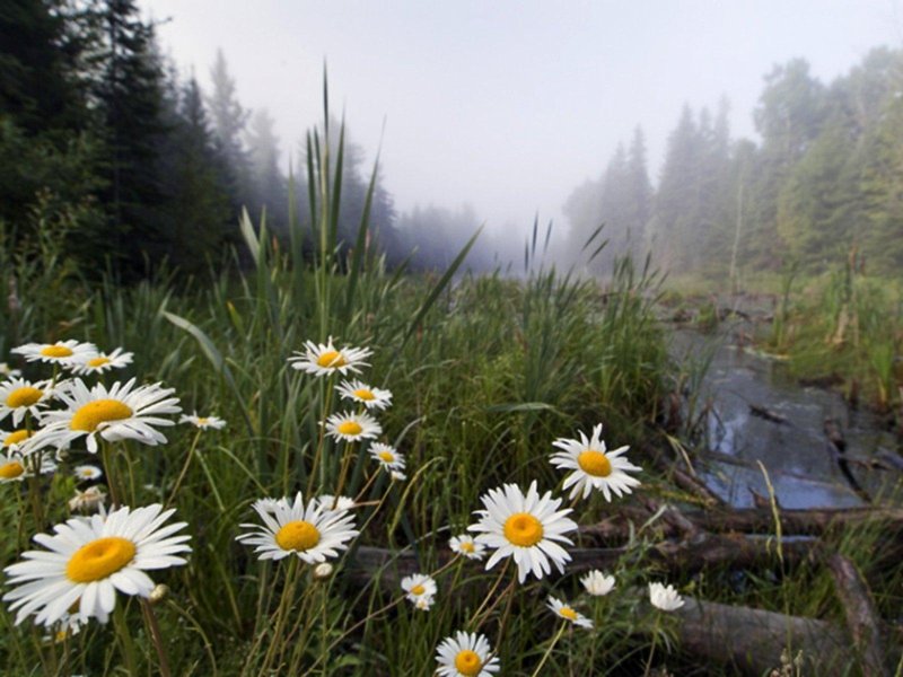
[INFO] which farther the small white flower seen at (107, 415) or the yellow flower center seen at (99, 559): The small white flower
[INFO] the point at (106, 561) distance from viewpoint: 5.1 inches
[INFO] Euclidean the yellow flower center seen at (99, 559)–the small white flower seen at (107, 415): 2.2 inches
